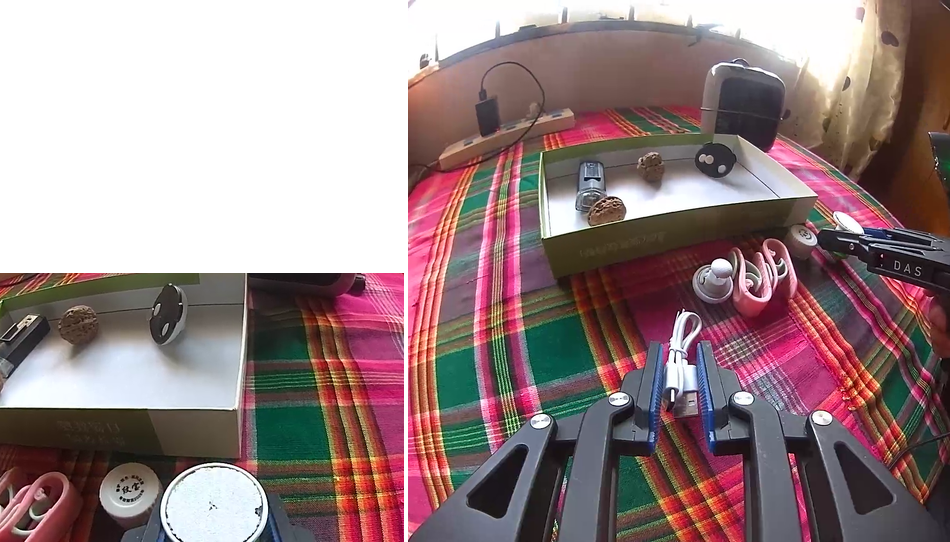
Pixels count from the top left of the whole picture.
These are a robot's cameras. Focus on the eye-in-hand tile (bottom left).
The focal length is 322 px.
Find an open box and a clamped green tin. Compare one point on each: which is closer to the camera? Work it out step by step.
Open box: at (92, 421), depth: about 14.4 cm
Clamped green tin: at (215, 520), depth: about 9.5 cm
Comparison: 9.5 < 14.4
Closer: clamped green tin
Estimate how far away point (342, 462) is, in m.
0.146
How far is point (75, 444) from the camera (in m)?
0.163
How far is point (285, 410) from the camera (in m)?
0.171
